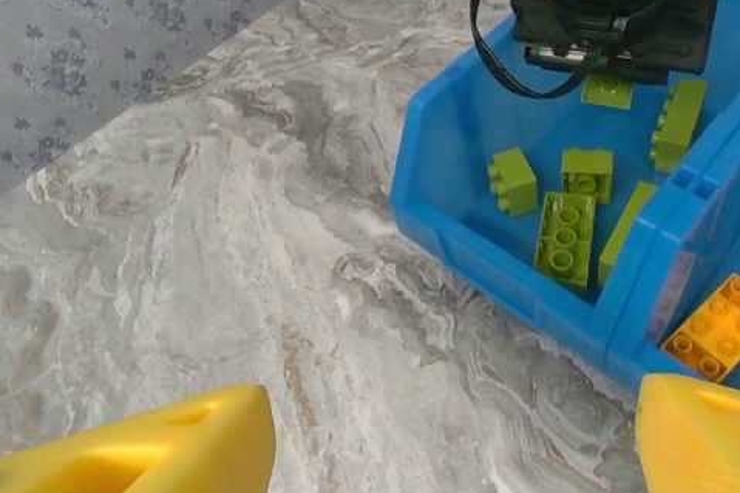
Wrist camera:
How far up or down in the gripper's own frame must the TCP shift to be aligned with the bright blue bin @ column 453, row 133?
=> 6 centimeters down.
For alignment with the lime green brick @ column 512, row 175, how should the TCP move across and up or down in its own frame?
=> 4 centimeters right, 9 centimeters down.
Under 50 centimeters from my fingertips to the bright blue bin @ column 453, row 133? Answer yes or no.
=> Yes.
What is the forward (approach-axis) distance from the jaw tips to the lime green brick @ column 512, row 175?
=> 28 centimeters.
